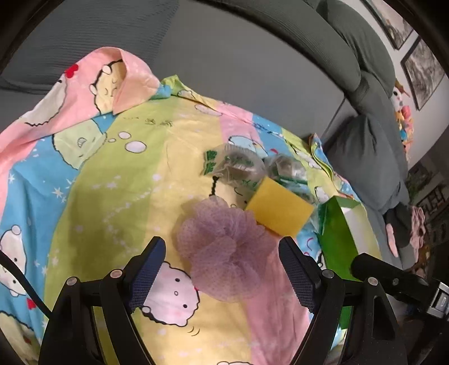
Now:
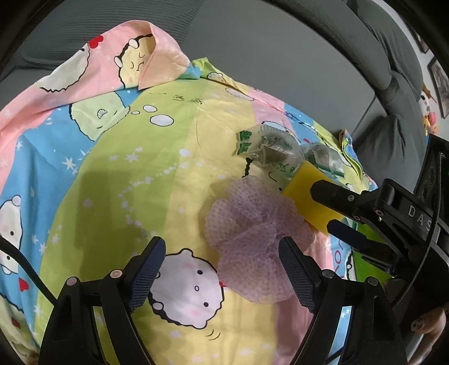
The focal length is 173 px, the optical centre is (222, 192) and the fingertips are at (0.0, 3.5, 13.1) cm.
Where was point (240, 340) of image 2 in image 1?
[217, 335]
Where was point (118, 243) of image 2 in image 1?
[108, 261]
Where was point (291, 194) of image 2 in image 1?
[254, 206]
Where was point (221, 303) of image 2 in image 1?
[197, 304]
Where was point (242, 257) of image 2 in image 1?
[210, 265]
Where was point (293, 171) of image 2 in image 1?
[256, 185]
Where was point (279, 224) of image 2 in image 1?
[241, 235]
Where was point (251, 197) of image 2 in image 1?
[213, 215]
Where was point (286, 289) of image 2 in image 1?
[251, 290]
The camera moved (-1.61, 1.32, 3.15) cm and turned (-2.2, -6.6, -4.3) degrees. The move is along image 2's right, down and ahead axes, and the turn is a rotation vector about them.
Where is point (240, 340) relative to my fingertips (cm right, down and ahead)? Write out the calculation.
Match in image 1: (217, 335)
Lens distortion: large, but it has little effect on this depth
With the camera's turn undone = (217, 335) rotated by (2.2, 6.6, 4.3) degrees = (227, 324)
Shift in y = 324 − 340 = -16 px
Pixels from centre = 324 − 192 = 132 px
Depth = (focal length × move down − pixels from centre × move ahead) / shift = (173 × 1.32 − 132 × 3.15) / (-16) = (228.36 − 415.8) / (-16) = -187.44 / (-16) = 11.7 cm
Right of the camera ≈ 1.7 cm
Down from the camera ≈ 13.8 cm
From the fingertips = (right, down, depth) − fingertips = (1.7, 13.8, 11.7) − (0.0, 3.5, 13.1) = (1.7, 10.3, -1.4) cm
Between the fingers? no
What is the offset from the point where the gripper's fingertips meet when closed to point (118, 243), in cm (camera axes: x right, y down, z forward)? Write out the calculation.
Match in image 1: (108, 261)
Lens distortion: too large to triangulate
Depth by eye ≈ 12.7 cm
Right of the camera ≈ -9.1 cm
Down from the camera ≈ 4.4 cm
From the fingertips = (right, down, depth) − fingertips = (-9.1, 4.4, 12.7) − (0.0, 3.5, 13.1) = (-9.1, 0.9, -0.4) cm
Between the fingers? no
